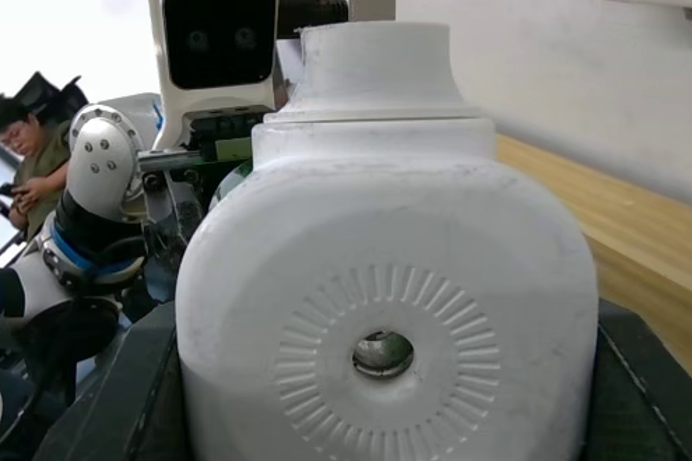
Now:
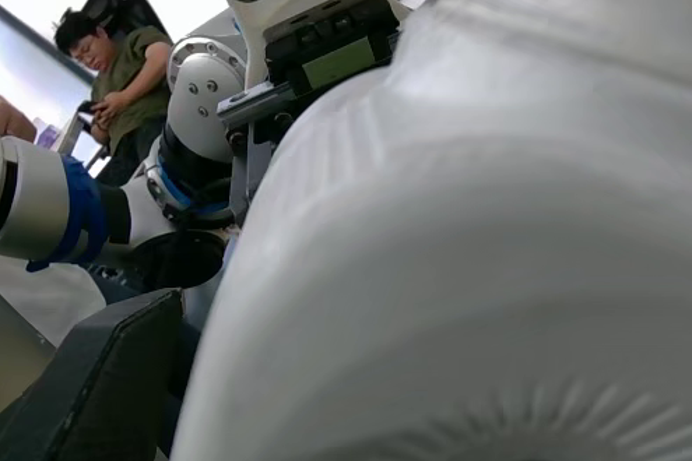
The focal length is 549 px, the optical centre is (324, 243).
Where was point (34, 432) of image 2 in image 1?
on the gripper
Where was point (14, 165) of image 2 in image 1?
out of view
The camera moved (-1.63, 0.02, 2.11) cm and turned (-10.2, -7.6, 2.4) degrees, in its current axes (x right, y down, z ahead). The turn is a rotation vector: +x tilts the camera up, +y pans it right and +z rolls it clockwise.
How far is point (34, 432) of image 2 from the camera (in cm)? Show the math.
Same point in image 1: it moves with the camera, so can't triangulate
Depth ≈ 6.2 cm
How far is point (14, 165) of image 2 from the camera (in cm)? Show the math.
Same point in image 1: out of view, so can't triangulate
Depth ≈ 27.5 cm
